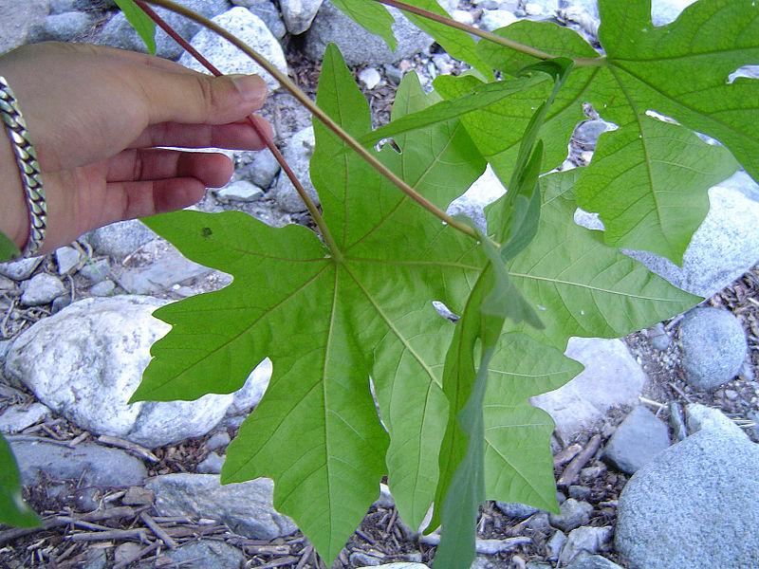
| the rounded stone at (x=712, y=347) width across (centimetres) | 7.7 |
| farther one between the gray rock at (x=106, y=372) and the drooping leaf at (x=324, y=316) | gray rock |
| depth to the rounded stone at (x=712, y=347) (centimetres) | 100.0 |
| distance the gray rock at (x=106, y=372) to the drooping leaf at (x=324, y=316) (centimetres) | 32.3 |
